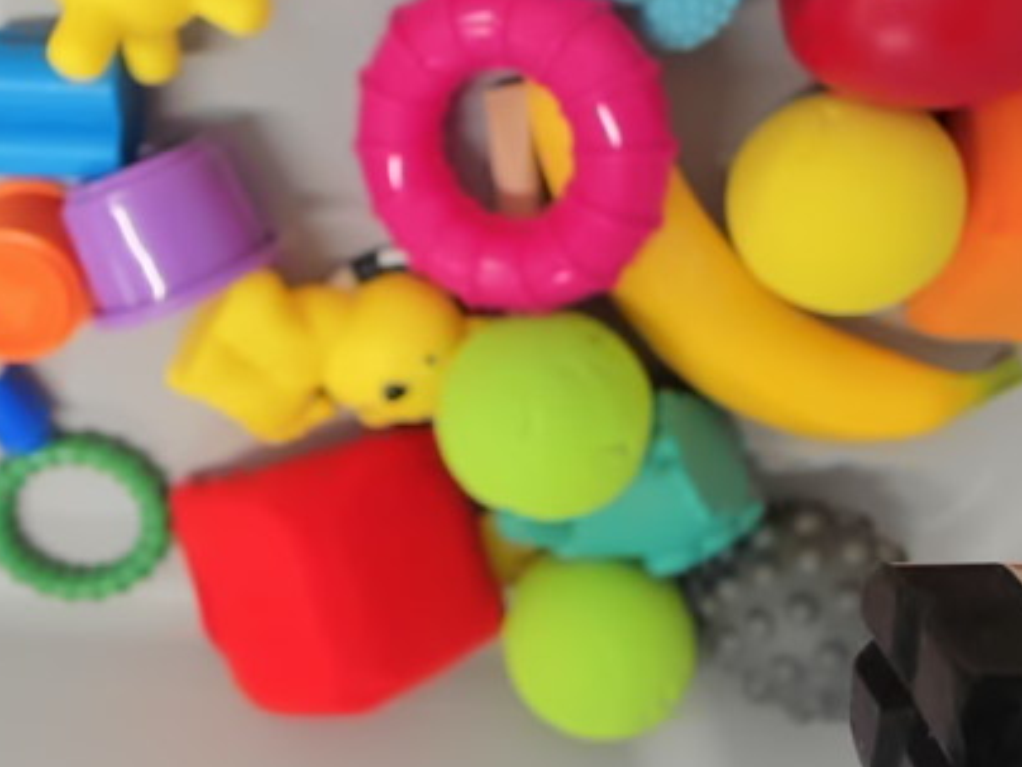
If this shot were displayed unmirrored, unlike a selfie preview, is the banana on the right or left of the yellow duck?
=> Right.
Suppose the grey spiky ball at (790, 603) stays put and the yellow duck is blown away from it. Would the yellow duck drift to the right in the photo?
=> No.
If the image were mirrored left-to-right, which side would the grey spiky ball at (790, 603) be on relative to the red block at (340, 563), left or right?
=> Left.
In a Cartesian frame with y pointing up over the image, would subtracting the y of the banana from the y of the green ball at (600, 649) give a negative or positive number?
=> Negative.
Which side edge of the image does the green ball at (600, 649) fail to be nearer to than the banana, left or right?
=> Right.
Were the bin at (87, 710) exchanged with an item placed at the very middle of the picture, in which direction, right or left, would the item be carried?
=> Left.
